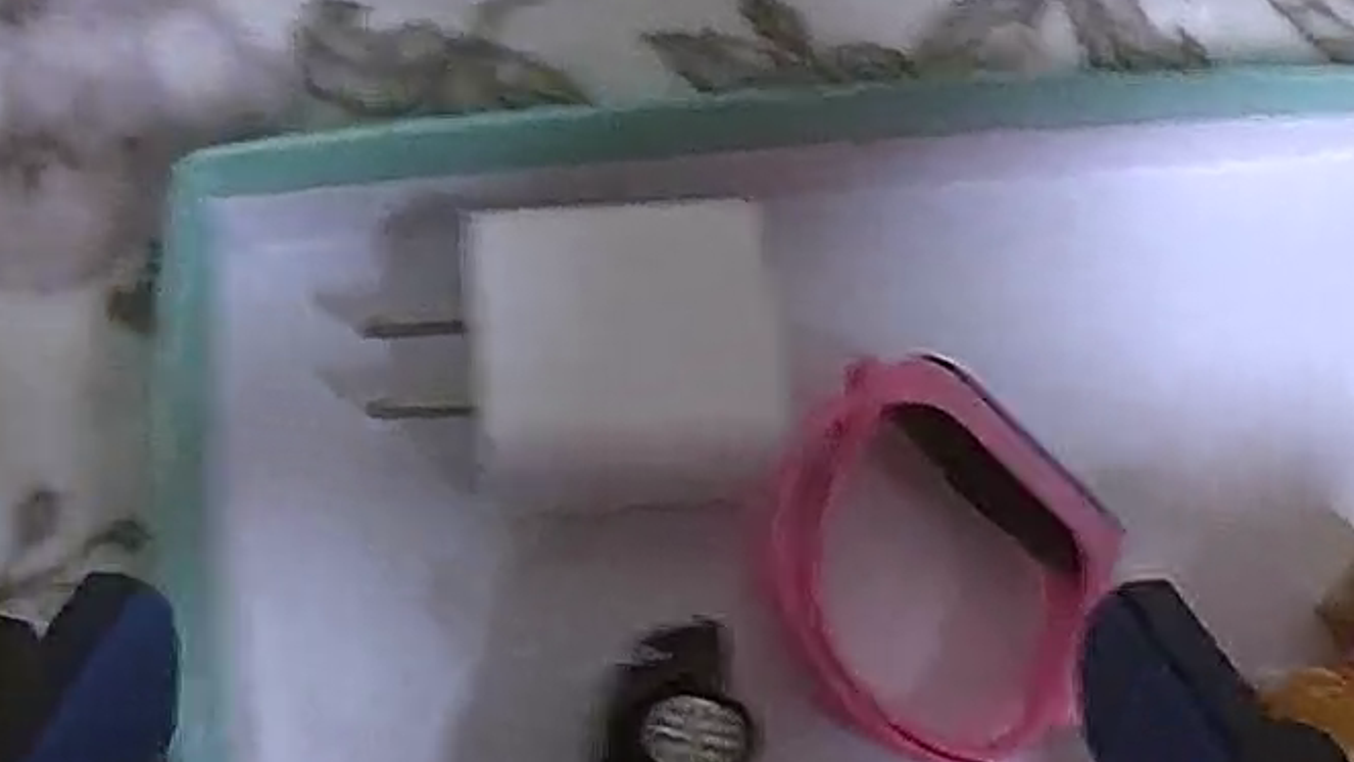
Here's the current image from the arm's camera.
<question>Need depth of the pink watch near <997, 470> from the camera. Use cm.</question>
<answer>17.9 centimetres.</answer>
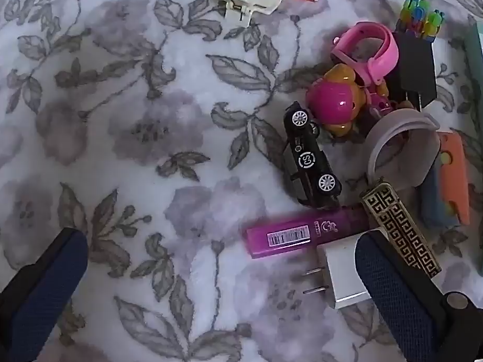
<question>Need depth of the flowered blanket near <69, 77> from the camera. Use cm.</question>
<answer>25.7 centimetres.</answer>
